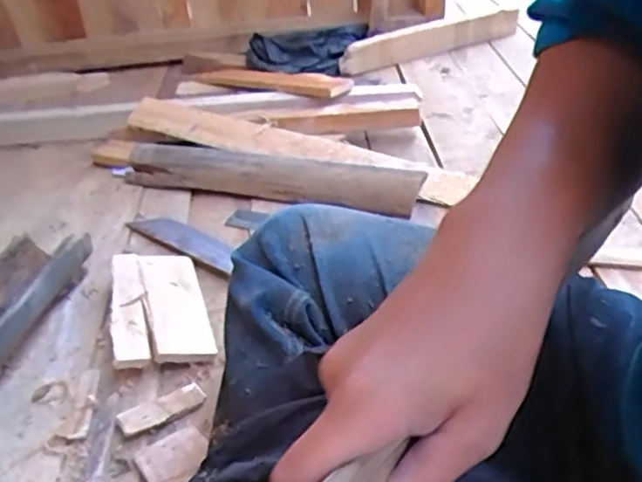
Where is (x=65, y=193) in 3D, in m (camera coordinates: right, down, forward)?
(-0.384, -0.072, 0.972)

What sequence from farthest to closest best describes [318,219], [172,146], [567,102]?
[172,146] → [318,219] → [567,102]

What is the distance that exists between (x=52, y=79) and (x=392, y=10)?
0.760m

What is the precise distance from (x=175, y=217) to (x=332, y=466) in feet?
2.327

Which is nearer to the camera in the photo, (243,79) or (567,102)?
(567,102)

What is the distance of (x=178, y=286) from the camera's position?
28.71 inches

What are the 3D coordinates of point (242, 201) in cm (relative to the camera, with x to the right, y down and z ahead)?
(-11.0, -5.6, 91.2)

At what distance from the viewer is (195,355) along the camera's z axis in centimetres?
63.6

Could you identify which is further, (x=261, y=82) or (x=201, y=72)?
(x=201, y=72)

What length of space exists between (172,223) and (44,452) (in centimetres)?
37.1

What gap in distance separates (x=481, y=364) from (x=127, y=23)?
1.392 meters

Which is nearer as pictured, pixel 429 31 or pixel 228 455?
pixel 228 455

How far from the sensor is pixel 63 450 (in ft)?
1.875

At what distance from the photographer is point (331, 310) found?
43.0cm

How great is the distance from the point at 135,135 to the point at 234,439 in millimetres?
761

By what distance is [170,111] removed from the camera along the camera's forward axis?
1075 millimetres

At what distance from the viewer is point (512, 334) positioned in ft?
0.785

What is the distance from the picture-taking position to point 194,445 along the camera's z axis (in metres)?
0.558

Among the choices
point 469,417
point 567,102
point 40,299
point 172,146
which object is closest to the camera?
point 469,417

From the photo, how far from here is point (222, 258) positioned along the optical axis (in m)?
0.774

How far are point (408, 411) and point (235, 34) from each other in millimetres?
1307

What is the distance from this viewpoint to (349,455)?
21.9 cm

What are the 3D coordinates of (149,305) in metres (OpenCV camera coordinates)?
(-0.182, 0.068, 0.685)
